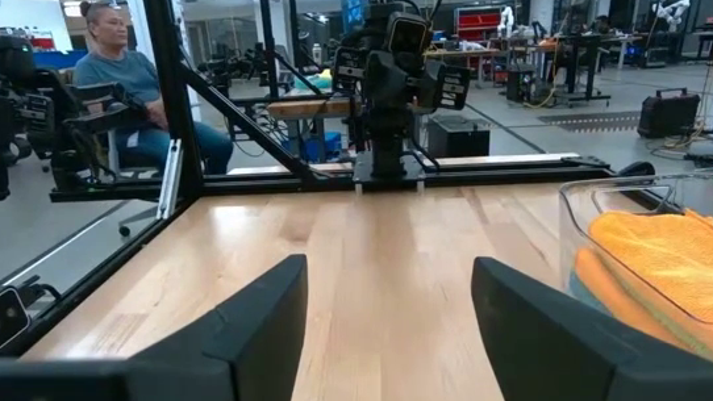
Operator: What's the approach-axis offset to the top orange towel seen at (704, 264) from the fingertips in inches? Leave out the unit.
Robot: 6.7
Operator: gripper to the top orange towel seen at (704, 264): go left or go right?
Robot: right
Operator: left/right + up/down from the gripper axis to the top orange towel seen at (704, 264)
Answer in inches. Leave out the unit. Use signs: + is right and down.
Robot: (9.4, 3.3)
